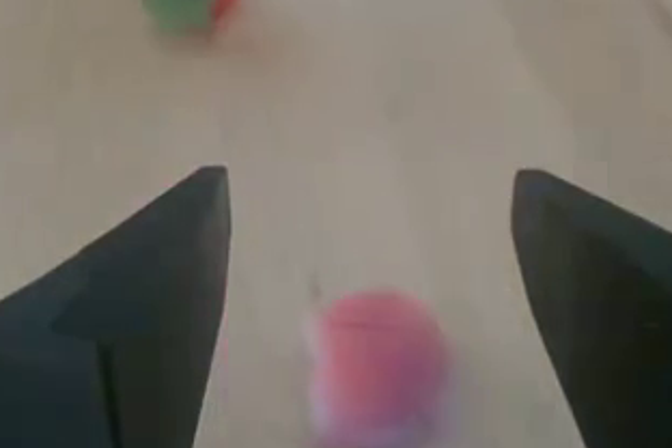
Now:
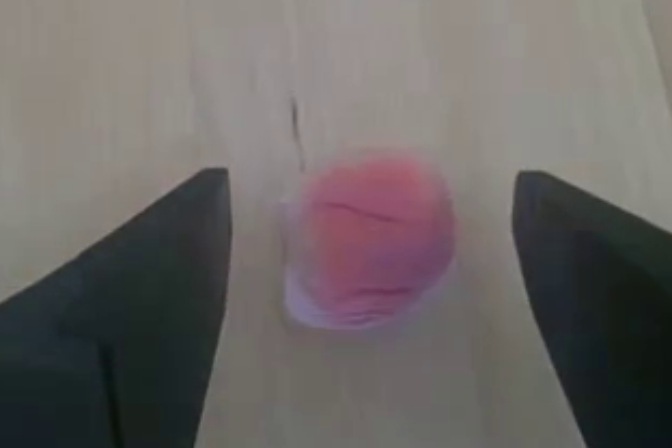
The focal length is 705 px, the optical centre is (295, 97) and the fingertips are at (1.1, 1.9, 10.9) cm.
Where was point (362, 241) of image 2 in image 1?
[368, 351]
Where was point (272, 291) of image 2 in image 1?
[299, 412]
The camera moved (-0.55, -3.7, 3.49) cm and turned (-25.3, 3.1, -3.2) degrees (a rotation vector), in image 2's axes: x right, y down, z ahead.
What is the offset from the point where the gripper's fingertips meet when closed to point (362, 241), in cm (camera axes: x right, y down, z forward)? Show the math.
Same point in image 1: (368, 351)
Lens distortion: small
With the camera's turn undone = (368, 351) rotated by (25.3, -3.1, 3.2) degrees = (321, 31)
Shift in y = 31 − 241 = -210 px
Pixels from centre = 31 − 97 = -66 px
Depth = (focal length × move down − pixels from centre × move ahead) / shift = (705 × (-3.7) − (-66) × 3.49) / (-210) = (-2608.5 − (-230.34)) / (-210) = -2378.16 / (-210) = 11.3 cm
Right of the camera = (x − centre x) × depth / focal length = (362 − 295) × 11.3 / 705 = 1.1 cm
Down from the camera = (y − centre y) × depth / focal length = (241 − 97) × 11.3 / 705 = 2.3 cm
Offset = (right, down, depth) − fingertips = (1.1, 2.3, 11.3) − (1.1, 1.9, 10.9) = (0.0, 0.4, 0.4) cm
Between the fingers? yes
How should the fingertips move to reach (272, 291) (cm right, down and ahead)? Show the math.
Same point in image 1: (299, 412)
Lens distortion: small
With the camera's turn undone = (299, 412) rotated by (25.3, -3.1, 3.2) degrees = (254, 81)
Shift in y = 81 − 291 = -210 px
Pixels from centre = 81 − 97 = -16 px
Depth = (focal length × move down − pixels from centre × move ahead) / shift = (705 × (-3.7) − (-16) × 3.49) / (-210) = (-2608.5 − (-55.84)) / (-210) = -2552.66 / (-210) = 12.2 cm
Right of the camera = (x − centre x) × depth / focal length = (272 − 295) × 12.2 / 705 = -0.4 cm
Down from the camera = (y − centre y) × depth / focal length = (291 − 97) × 12.2 / 705 = 3.4 cm
Offset = (right, down, depth) − fingertips = (-0.4, 3.4, 12.2) − (1.1, 1.9, 10.9) = (-1.5, 1.5, 1.3) cm
Between the fingers? no
